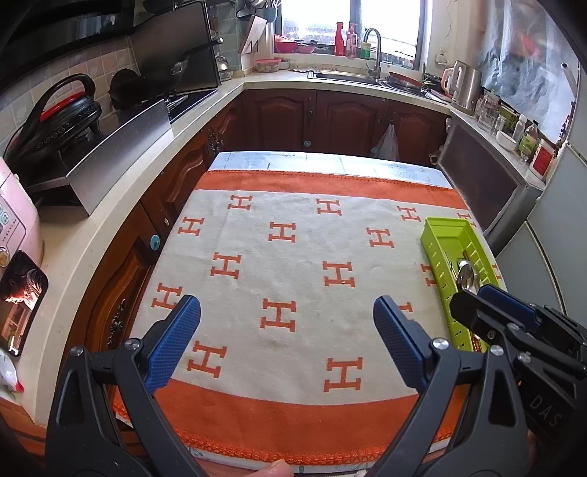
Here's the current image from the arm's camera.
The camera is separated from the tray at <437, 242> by 31.3 cm.
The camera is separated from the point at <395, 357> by 8.1 cm.
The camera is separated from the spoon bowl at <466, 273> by 28.3 cm.
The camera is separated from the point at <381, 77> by 115.9 cm.
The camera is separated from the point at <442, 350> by 6.1 cm.
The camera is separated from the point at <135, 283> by 39.0 cm.
